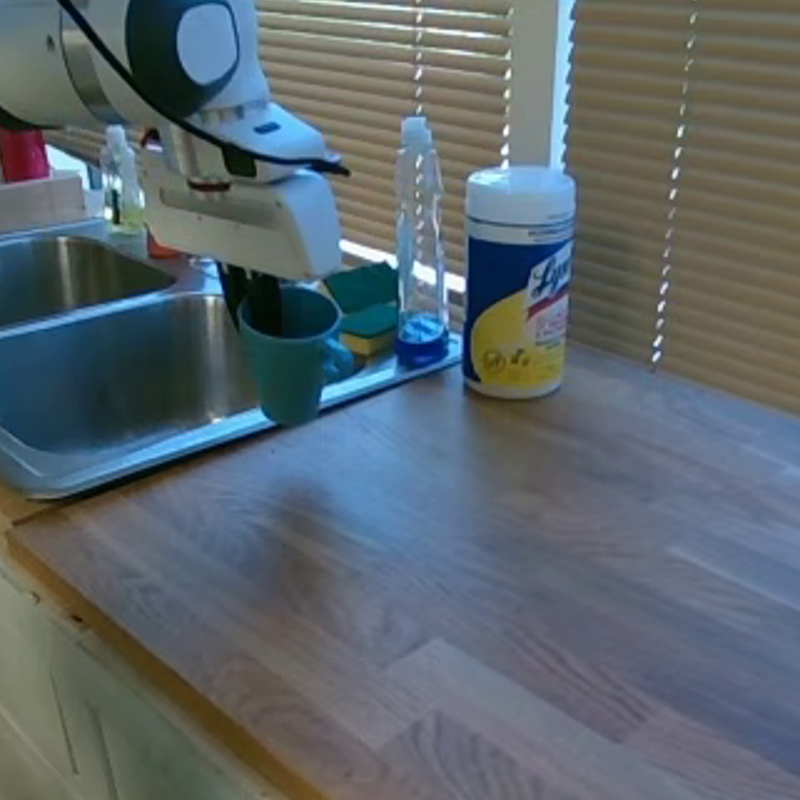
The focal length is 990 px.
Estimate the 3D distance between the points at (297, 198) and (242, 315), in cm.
14.9
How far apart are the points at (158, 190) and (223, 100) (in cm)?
13.5
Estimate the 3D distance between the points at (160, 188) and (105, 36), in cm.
21.9
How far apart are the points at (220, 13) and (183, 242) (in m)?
0.222
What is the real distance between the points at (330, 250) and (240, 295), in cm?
11.5
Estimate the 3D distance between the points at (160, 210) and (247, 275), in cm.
9.8
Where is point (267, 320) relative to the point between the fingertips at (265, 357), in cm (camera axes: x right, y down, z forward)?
0.8, -2.5, -3.4
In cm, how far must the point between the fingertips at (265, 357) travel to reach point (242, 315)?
4.5
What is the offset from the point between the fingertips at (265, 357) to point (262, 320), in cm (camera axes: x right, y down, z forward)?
0.5, -2.4, -3.9
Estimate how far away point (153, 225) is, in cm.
83.7
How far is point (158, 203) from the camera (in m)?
0.817
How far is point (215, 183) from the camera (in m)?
0.745
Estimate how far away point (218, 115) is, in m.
0.704
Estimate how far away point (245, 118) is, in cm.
71.3
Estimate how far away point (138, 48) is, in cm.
59.2
